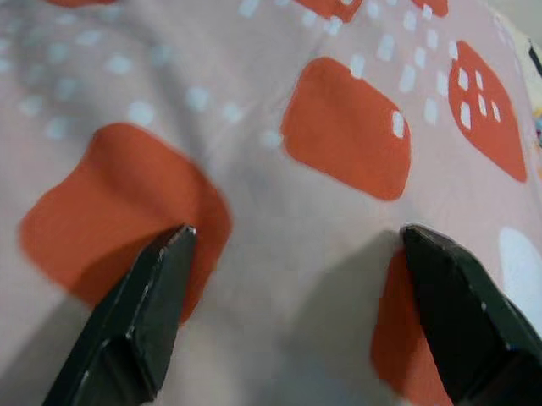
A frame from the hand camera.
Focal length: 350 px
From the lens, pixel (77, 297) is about 9.0 centimeters away.
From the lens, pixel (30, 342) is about 8.3 centimeters away.
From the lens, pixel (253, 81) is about 12.3 centimeters away.
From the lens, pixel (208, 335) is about 9.2 centimeters away.
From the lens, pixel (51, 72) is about 11.0 centimeters away.
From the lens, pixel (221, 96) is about 11.8 centimeters away.
